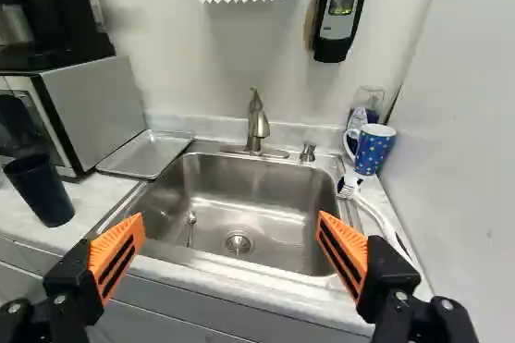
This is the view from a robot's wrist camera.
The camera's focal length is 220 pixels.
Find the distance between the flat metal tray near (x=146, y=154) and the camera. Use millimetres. 808 millimetres
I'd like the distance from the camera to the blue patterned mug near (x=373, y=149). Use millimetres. 628 millimetres
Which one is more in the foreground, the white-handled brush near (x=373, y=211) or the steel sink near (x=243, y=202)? The white-handled brush
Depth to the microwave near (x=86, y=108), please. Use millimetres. 659 millimetres
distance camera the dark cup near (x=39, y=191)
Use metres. 0.468 metres
